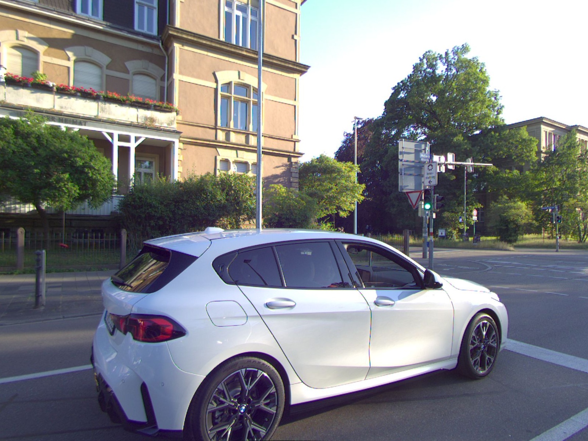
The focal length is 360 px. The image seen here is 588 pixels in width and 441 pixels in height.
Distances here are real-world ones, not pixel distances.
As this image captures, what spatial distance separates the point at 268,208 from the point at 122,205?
19.0ft

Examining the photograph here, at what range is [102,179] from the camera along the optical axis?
37.8 ft

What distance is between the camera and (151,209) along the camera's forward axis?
13545mm

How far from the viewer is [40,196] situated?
1084 centimetres

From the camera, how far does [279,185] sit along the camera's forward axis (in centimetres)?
1759

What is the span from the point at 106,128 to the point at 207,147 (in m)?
4.83

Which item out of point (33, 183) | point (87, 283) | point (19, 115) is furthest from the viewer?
point (19, 115)

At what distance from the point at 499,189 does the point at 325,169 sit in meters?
34.0

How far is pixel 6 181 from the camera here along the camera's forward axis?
10.7 metres

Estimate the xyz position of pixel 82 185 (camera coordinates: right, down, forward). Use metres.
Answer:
(-6.82, -1.08, 11.46)

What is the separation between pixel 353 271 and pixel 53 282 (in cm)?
849

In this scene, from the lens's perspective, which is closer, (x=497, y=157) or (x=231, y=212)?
(x=231, y=212)

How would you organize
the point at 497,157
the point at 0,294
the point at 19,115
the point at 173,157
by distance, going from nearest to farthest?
the point at 0,294, the point at 19,115, the point at 173,157, the point at 497,157

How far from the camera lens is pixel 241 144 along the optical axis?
19.6 meters

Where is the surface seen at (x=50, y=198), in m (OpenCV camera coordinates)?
(-7.42, -0.64, 10.84)

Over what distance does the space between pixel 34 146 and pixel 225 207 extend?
6910 mm

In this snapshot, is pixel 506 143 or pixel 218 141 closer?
pixel 218 141

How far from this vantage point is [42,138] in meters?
11.8

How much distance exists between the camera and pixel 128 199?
1334 centimetres

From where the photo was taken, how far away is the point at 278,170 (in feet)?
69.0

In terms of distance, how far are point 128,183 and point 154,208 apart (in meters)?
1.57

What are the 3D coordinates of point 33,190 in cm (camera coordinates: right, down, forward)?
(-822, -90, 1122)

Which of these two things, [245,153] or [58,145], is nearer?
[58,145]
